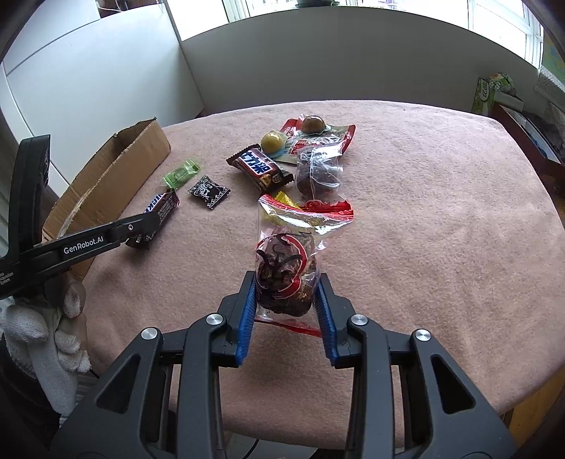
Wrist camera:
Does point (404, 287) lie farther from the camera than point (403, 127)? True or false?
false

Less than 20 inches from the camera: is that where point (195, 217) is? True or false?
true

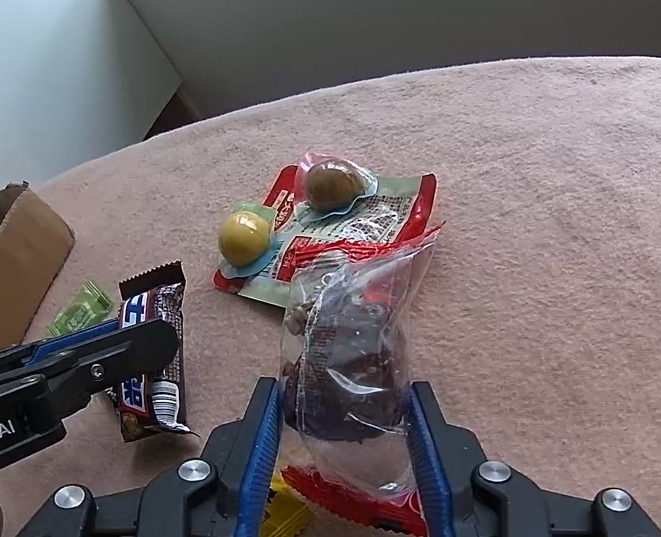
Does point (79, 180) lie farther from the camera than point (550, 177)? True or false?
true

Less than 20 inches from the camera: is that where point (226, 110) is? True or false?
false

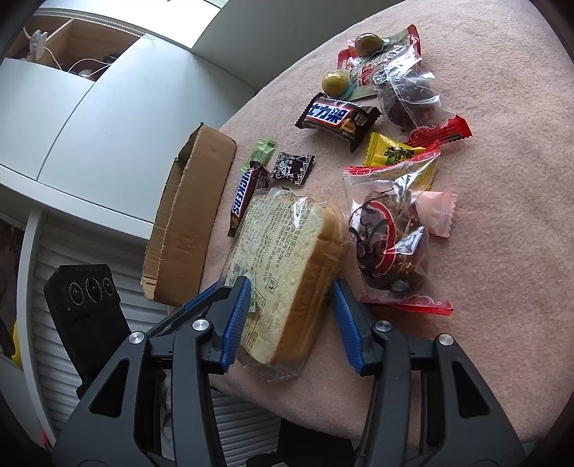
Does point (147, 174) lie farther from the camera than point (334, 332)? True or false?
true

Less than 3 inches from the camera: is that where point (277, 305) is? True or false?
false

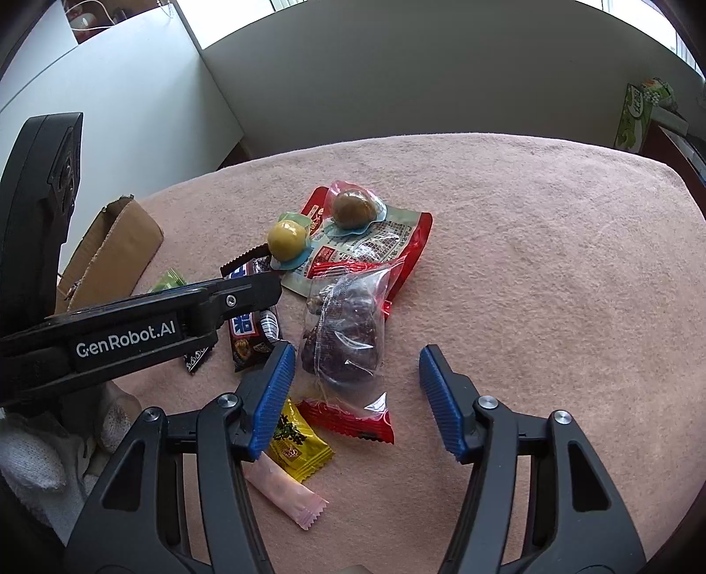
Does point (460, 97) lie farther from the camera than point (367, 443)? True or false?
true

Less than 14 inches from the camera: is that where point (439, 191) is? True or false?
true

